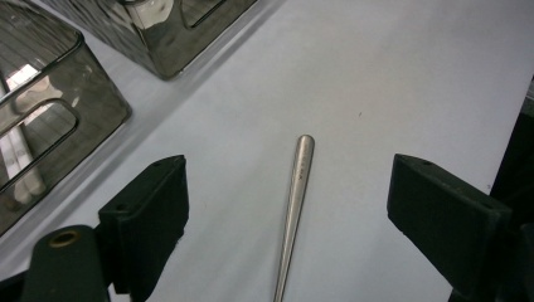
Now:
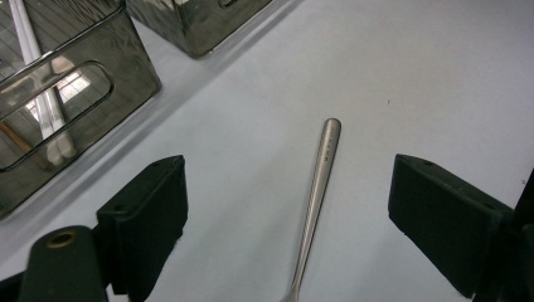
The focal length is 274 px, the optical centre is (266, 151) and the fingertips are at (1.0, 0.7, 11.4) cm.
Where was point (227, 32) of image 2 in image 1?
[196, 51]
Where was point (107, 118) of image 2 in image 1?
[77, 150]
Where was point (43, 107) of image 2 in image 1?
[7, 143]
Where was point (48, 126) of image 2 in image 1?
[13, 162]
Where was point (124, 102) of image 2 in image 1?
[94, 131]
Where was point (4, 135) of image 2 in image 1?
out of view
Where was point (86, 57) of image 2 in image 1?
[47, 94]
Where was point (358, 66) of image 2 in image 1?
[328, 79]
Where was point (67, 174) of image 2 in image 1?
[38, 210]
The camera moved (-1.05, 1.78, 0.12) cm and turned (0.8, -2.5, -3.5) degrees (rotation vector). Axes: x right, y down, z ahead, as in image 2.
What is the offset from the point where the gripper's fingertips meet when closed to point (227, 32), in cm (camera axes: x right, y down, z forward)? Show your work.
Match in image 1: (196, 51)
Lens distortion: small
With the camera's turn undone = (196, 51) rotated by (-0.8, 2.5, 3.5) degrees = (215, 53)
Shift in y = 53 − 32 = 21 px
Pixels from centre = 53 − 151 = -98 px
Depth = (focal length × move down − pixels from centre × move ahead) / shift = (274 × 1.78 − (-98) × 0.12) / 21 = (487.72 − (-11.76)) / 21 = 499.48 / 21 = 23.8 cm
Right of the camera = (x − centre x) × depth / focal length = (227 − 266) × 23.8 / 274 = -3.4 cm
Down from the camera = (y − centre y) × depth / focal length = (32 − 151) × 23.8 / 274 = -10.3 cm
From the fingertips = (right, down, depth) − fingertips = (-3.4, -10.3, 23.8) − (1.0, 0.7, 11.4) = (-4.4, -11.0, 12.4) cm
Is that point where the fingertips would close? no
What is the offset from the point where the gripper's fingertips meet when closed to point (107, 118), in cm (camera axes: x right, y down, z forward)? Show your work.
Match in image 1: (77, 150)
Lens distortion: small
With the camera's turn undone = (77, 150) rotated by (-0.8, 2.5, 3.5) degrees = (94, 143)
Shift in y = 143 − 118 = 25 px
Pixels from centre = 143 − 151 = -8 px
Depth = (focal length × move down − pixels from centre × move ahead) / shift = (274 × 1.78 − (-8) × 0.12) / 25 = (487.72 − (-0.96)) / 25 = 488.68 / 25 = 19.5 cm
Right of the camera = (x − centre x) × depth / focal length = (107 − 266) × 19.5 / 274 = -11.3 cm
Down from the camera = (y − centre y) × depth / focal length = (118 − 151) × 19.5 / 274 = -2.3 cm
From the fingertips = (right, down, depth) − fingertips = (-11.3, -2.3, 19.5) − (1.0, 0.7, 11.4) = (-12.3, -3.0, 8.1) cm
Is that point where the fingertips would close? no
